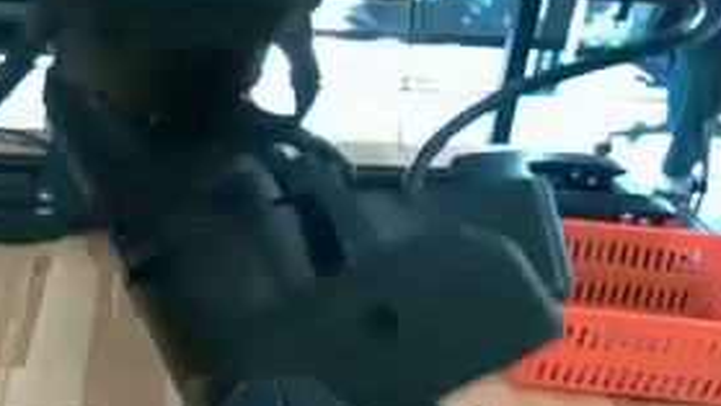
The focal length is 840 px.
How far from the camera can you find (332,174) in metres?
0.227

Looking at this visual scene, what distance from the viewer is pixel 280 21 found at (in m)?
0.185

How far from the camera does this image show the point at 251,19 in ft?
0.596

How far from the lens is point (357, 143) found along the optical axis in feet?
2.384

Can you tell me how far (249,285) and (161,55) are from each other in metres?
0.059

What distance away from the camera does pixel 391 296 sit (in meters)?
0.194

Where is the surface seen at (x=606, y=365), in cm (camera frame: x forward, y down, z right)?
(45.9, 8.6, 12.4)

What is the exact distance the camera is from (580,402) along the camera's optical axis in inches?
18.16

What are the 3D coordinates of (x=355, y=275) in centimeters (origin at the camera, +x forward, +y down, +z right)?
(20.0, 1.7, -0.2)

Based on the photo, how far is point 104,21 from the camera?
173 millimetres

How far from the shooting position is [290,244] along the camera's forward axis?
21.2 centimetres

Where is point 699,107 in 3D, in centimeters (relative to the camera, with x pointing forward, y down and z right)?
(309.8, -31.2, 111.2)

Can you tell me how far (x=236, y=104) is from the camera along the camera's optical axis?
0.727 feet

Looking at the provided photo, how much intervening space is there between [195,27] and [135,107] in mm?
43
